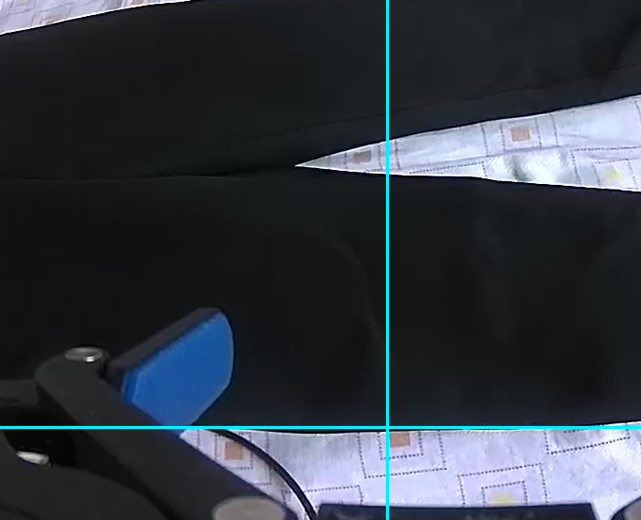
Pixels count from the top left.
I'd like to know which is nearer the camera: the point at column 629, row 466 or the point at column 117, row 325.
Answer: In the comparison between the point at column 629, row 466 and the point at column 117, row 325, the closer to the camera is the point at column 629, row 466.
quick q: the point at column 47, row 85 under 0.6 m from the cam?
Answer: Yep.
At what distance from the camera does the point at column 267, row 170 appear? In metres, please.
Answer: Along the camera's viewing axis, the point at column 267, row 170 is 0.393 m out.
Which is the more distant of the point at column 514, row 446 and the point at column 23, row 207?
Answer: In this photo, of the point at column 514, row 446 and the point at column 23, row 207, the more distant one is the point at column 23, row 207.
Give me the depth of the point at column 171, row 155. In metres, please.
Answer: Relative to the camera, the point at column 171, row 155 sits at a depth of 0.416 m.
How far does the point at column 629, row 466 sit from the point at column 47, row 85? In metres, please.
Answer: The vector from the point at column 47, row 85 to the point at column 629, row 466 has a length of 0.440 m.
